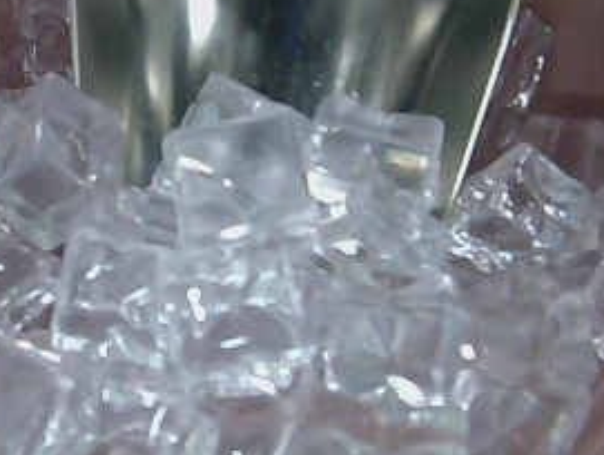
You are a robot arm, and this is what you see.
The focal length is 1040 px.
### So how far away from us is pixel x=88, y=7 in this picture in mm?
228 millimeters

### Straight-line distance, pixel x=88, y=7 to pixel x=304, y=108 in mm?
53 millimeters

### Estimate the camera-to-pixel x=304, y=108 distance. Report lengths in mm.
226 millimeters

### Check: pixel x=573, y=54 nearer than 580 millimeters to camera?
Yes

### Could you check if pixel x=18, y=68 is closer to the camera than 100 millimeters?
No

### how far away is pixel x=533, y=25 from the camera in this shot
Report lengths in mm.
257 millimeters

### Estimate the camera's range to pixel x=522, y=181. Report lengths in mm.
228 millimeters

